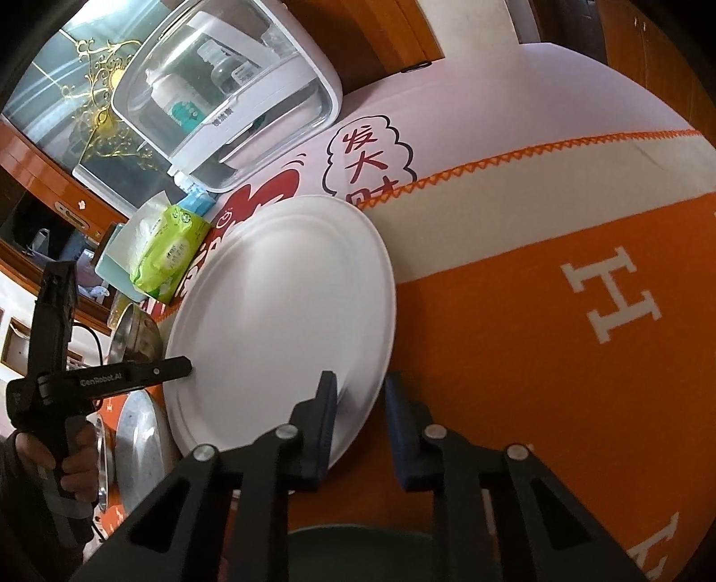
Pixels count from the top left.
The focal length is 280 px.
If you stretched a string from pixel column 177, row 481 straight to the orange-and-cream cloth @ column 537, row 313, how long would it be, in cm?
approx 15.5 centimeters
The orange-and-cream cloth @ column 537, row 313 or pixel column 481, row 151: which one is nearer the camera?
The orange-and-cream cloth @ column 537, row 313 is the nearer one.
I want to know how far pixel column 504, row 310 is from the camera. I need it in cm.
12.0 centimeters from the camera.
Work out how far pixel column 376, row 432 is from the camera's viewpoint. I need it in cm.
Maybe 12.6 centimeters.
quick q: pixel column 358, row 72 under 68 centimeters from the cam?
yes
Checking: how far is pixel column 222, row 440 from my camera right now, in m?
Its depth is about 0.159 meters.
